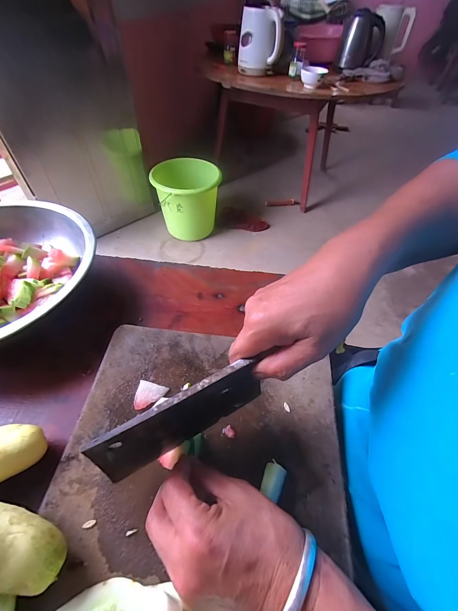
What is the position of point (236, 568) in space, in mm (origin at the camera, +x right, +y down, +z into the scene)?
(5, 165, 171)

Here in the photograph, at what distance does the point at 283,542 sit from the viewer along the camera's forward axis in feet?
0.59

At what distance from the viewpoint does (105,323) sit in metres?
0.39

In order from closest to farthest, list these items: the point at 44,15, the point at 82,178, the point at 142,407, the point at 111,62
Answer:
the point at 142,407, the point at 44,15, the point at 111,62, the point at 82,178

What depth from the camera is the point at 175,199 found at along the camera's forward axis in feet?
4.09

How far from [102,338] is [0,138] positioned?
1.16 m

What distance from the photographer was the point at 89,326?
0.38 m

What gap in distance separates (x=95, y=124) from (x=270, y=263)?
3.326ft

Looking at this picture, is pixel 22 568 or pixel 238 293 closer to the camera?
pixel 22 568

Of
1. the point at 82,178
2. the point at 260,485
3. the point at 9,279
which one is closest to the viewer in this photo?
the point at 260,485

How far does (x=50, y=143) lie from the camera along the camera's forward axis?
45.31 inches

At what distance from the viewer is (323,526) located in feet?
0.79

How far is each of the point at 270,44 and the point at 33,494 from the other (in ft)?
5.16

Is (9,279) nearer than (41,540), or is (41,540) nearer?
(41,540)

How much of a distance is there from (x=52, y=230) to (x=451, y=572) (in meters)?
0.59

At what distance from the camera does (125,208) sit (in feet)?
4.85

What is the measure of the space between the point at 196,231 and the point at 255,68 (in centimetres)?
74.7

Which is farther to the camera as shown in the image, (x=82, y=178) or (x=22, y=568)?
(x=82, y=178)

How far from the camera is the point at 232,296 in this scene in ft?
1.40

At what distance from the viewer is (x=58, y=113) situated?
110.0 centimetres

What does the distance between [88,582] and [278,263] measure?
1.32 metres

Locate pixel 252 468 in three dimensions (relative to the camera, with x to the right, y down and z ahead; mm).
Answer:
(23, 158, 263)

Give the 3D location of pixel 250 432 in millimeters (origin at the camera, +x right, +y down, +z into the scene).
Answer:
(23, 135, 290)
